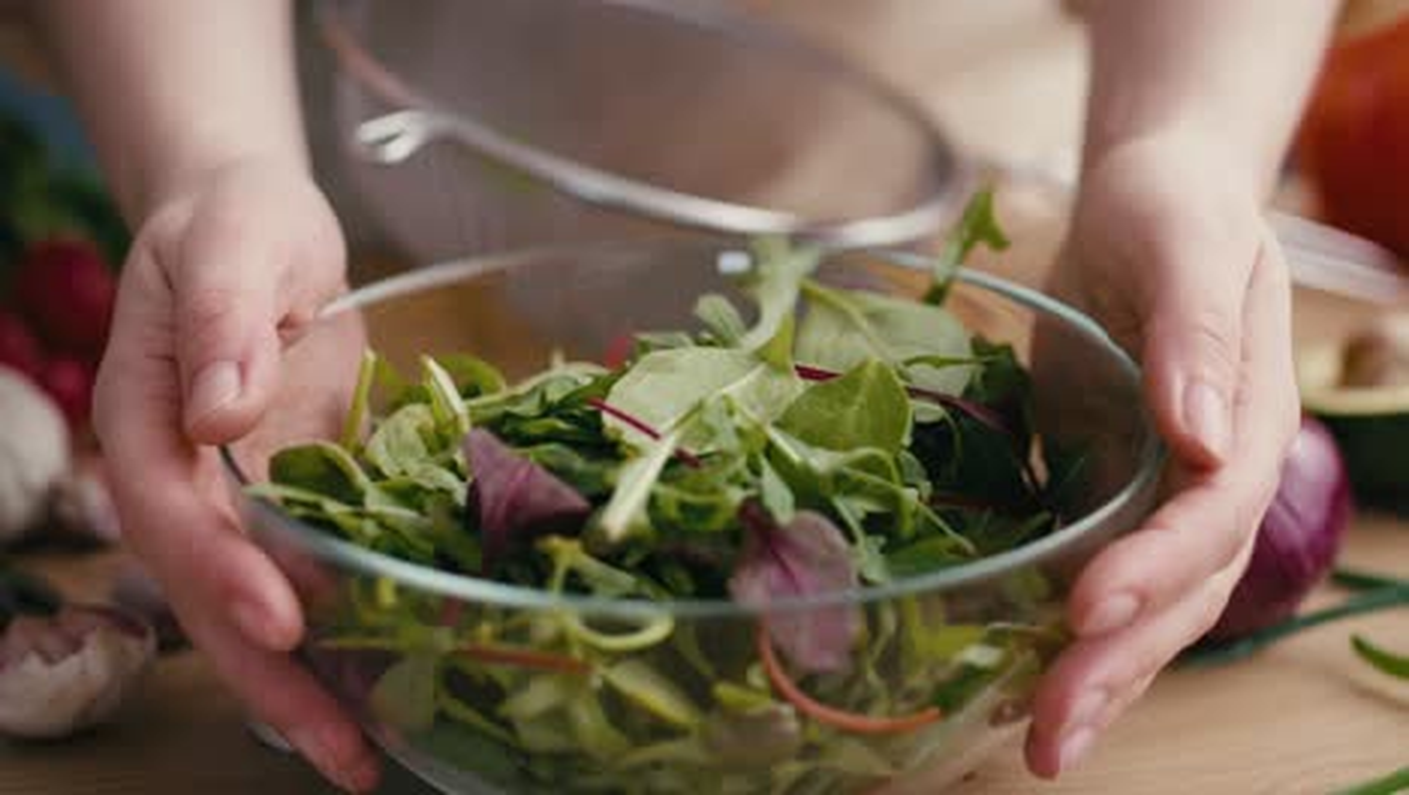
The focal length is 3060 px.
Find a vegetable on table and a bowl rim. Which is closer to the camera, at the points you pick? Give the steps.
Vegetable on table: at (1293, 537), depth ~ 89.8 cm
Bowl rim: at (636, 603), depth ~ 67.4 cm
Comparison: 67.4 < 89.8
Closer: bowl rim
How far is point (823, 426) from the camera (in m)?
0.75
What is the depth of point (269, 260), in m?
0.79
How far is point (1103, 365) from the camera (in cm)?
80.8
